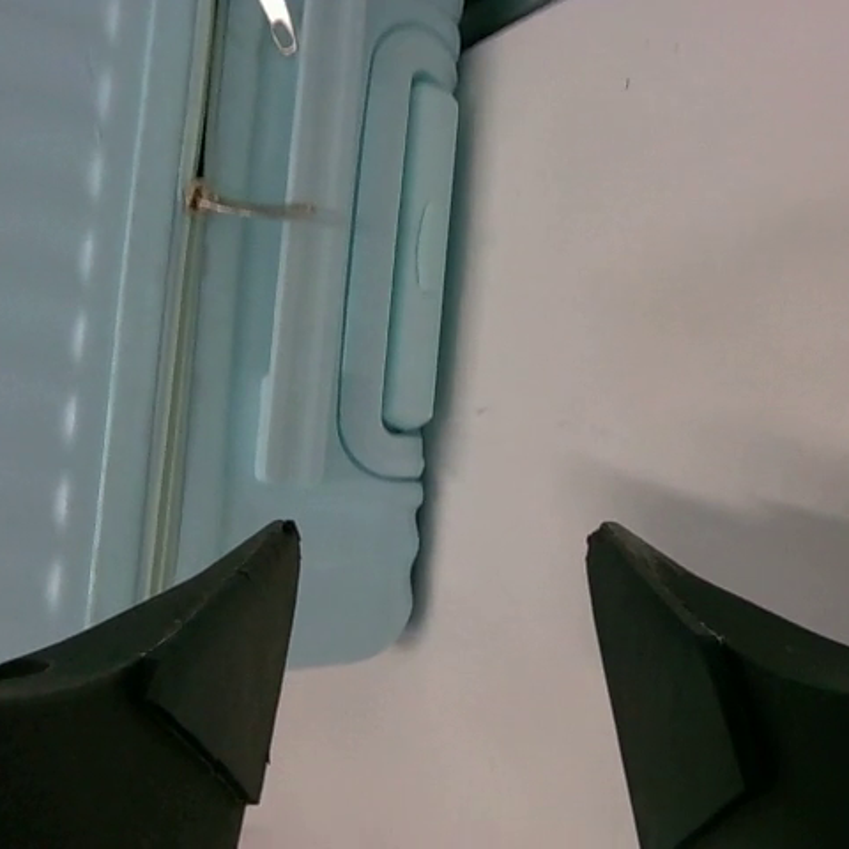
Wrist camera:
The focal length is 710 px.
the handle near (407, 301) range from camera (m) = 0.30
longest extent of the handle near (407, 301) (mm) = 153
